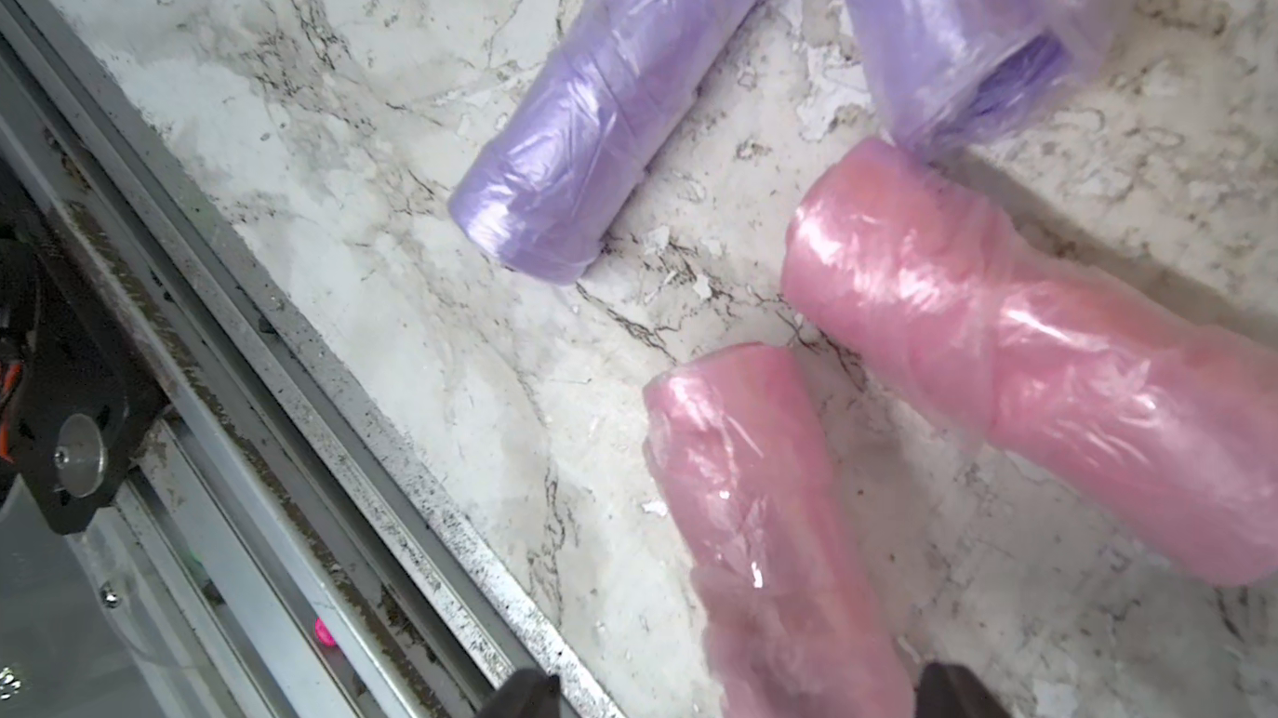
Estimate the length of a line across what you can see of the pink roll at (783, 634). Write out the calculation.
True size ≈ 3.6 cm
Opposite edges: (705, 657), (879, 606)
Size in the image = √((879 − 705)² + (657 − 606)²) = 181 px
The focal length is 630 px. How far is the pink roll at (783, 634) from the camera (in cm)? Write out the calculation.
Depth = focal length × true size ÷ size in the image = 630 × 3.6 ÷ 181 = 12.5 cm
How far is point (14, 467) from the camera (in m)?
0.25
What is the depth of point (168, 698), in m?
0.22
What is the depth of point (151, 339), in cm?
24.1
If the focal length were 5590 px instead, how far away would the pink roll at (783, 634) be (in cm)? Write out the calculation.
Depth = focal length × true size ÷ size in the image = 5590 × 3.6 ÷ 181 = 111.2 cm
